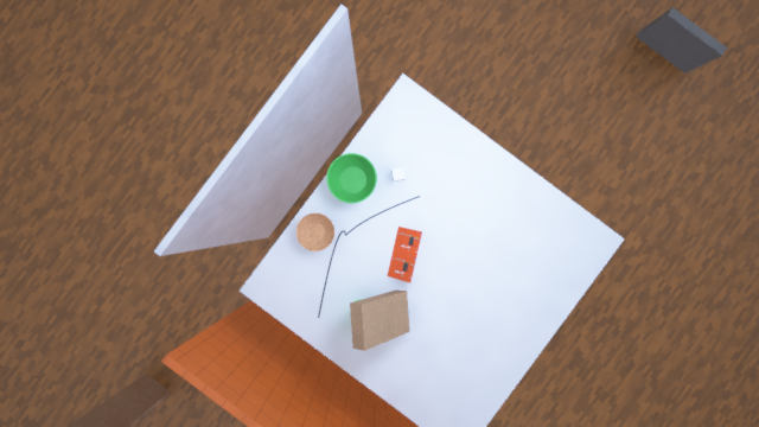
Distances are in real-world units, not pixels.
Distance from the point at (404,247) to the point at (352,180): 240 mm
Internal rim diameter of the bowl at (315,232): 103 mm
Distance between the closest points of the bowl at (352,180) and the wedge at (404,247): 126 mm
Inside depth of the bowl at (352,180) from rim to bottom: 52 mm
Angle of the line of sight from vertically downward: 1 degree
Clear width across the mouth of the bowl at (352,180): 129 mm
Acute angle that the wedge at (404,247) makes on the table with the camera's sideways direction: 77 degrees
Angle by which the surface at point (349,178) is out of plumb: 90 degrees
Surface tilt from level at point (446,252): 0 degrees
